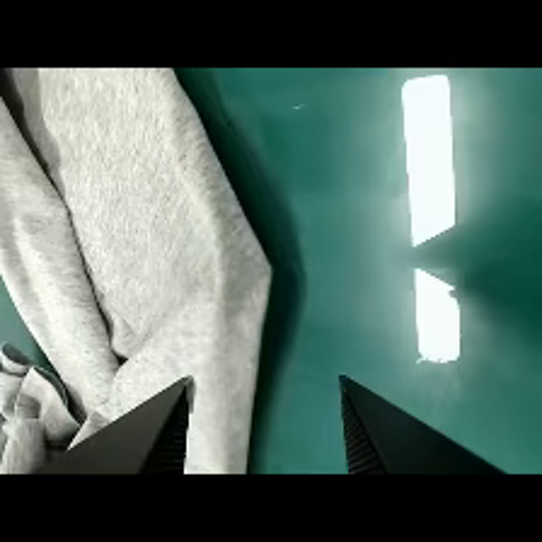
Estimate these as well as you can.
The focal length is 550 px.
Measured in 3D, the distance from pixel (177,458) to pixel (289,238) is 99mm.
The camera is separated from pixel (177,458) by 149mm.
The z-distance from the camera to pixel (356,439) is 146mm.
